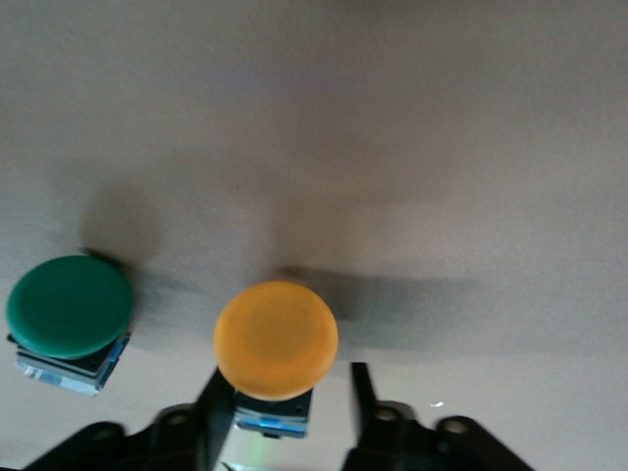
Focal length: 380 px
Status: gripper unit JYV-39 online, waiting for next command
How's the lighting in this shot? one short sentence It's fairly dim, with soft shadows on the surface.
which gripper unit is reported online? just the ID JYV-39
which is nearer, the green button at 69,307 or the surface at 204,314 Closer: the green button at 69,307
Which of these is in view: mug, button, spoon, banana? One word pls Button
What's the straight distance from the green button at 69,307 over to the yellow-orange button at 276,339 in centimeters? They're about 7.8 cm apart.
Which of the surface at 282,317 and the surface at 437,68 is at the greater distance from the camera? The surface at 282,317 is further away.
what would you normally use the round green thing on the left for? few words Pressing to trigger a switch
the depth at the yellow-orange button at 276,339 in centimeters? 11.2 cm or so.
